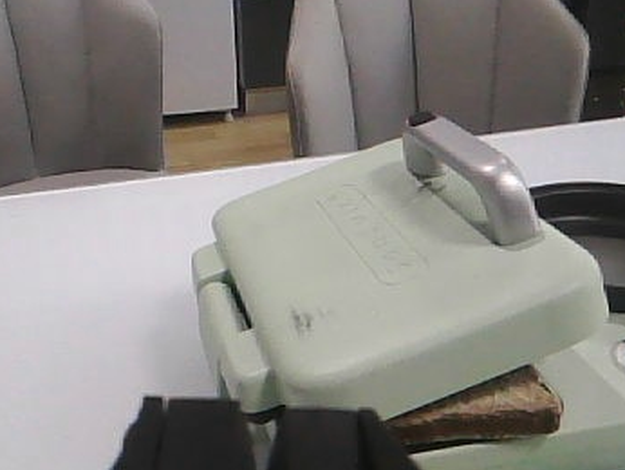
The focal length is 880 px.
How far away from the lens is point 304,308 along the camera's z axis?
45.8 cm

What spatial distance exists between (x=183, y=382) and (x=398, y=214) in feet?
0.61

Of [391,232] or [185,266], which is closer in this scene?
[391,232]

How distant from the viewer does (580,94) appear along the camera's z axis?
1390mm

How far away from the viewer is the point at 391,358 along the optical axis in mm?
405

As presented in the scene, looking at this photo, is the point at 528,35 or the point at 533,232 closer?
the point at 533,232

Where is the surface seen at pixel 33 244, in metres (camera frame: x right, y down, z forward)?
(-0.247, 0.009, 0.774)

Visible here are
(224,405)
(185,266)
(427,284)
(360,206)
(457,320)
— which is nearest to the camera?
(224,405)

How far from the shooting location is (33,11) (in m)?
1.64

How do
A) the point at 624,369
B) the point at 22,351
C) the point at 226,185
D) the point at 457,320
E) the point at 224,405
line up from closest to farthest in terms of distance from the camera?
the point at 224,405
the point at 457,320
the point at 624,369
the point at 22,351
the point at 226,185

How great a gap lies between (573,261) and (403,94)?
1.06 metres

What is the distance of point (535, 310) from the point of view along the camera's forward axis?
41.1cm

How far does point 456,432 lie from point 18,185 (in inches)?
55.56

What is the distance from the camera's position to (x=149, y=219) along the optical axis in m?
0.82

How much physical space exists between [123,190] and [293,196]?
343 millimetres

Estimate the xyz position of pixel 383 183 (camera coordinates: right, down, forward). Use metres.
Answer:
(0.045, -0.032, 0.563)

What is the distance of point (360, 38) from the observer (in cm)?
140.7

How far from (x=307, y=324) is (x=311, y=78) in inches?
36.50

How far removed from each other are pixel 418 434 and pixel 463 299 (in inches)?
2.67

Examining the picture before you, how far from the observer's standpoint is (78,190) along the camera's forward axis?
884mm

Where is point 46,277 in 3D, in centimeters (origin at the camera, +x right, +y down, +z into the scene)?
(-21.9, 3.5, 71.8)

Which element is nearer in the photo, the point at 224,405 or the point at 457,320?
the point at 224,405

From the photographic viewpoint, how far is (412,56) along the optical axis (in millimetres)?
1458
